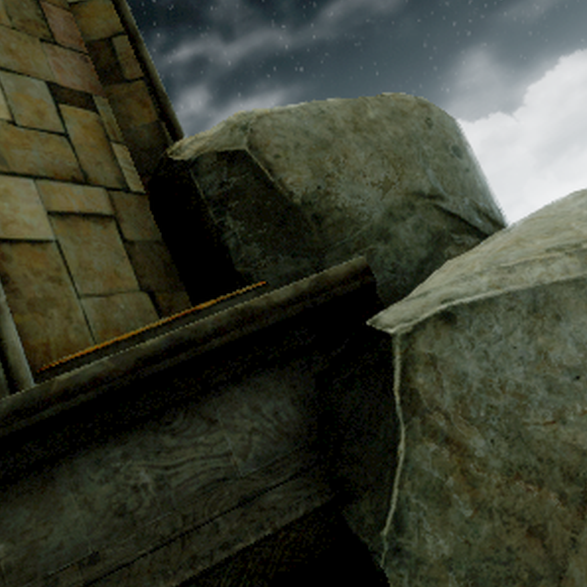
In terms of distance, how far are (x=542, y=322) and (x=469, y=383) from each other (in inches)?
16.0

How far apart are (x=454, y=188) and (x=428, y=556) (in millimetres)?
2885

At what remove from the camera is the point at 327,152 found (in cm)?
404

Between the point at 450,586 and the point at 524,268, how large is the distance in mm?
1293

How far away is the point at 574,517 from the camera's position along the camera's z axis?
2.42m

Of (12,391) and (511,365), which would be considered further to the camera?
(12,391)

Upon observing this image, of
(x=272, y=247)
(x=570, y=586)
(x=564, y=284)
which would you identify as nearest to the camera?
(x=570, y=586)

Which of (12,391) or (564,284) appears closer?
(564,284)

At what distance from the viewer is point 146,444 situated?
2.93 m

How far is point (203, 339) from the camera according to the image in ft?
9.64

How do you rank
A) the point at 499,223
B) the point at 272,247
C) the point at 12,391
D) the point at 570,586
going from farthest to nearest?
the point at 499,223 > the point at 272,247 > the point at 12,391 > the point at 570,586

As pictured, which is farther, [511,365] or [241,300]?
[241,300]

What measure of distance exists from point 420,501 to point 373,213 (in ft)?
6.83

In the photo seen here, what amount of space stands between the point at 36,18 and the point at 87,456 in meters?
3.34

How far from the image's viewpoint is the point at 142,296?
414 centimetres

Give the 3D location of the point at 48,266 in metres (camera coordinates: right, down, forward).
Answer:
(-1.36, -0.17, 3.65)

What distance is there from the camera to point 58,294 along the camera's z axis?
11.9 feet

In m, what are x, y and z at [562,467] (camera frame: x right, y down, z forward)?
(1.05, 0.66, 2.45)

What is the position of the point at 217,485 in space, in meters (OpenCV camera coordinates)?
(-0.32, 0.83, 2.93)

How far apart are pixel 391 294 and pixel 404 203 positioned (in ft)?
2.23

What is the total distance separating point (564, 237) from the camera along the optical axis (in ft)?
9.91

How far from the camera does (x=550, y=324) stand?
8.42 feet

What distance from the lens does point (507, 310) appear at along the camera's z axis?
102 inches
